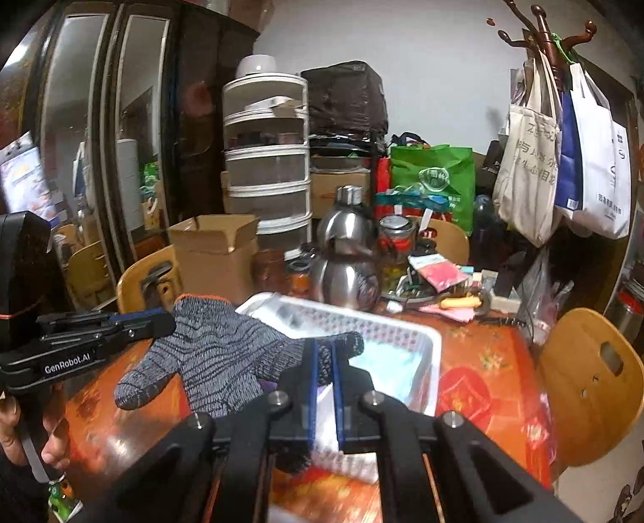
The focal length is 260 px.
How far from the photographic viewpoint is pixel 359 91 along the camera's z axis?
0.874 metres

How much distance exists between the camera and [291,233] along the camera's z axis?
70.0 centimetres

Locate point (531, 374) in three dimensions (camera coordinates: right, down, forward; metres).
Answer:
(0.421, 0.215, 0.347)

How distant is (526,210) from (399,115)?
2.885ft

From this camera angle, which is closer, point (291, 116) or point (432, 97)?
point (291, 116)

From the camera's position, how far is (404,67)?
105.0cm

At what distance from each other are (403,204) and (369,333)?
0.791m

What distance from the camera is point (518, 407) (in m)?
0.289

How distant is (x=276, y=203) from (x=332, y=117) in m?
0.561

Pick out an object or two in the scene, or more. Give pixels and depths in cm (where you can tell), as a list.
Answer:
- coat rack (548, 37)
- basket (426, 348): 31.9 cm
- glove (216, 351): 15.4 cm

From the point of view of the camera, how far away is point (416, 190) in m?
0.979

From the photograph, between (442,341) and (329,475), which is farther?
(442,341)

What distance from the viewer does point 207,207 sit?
1208 mm

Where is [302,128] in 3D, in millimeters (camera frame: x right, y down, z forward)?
(-53, -357, 624)

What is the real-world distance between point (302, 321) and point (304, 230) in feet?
1.186

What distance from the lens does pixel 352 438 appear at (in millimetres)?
63

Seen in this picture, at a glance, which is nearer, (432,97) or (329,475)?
(329,475)

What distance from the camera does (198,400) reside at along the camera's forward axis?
12.9cm
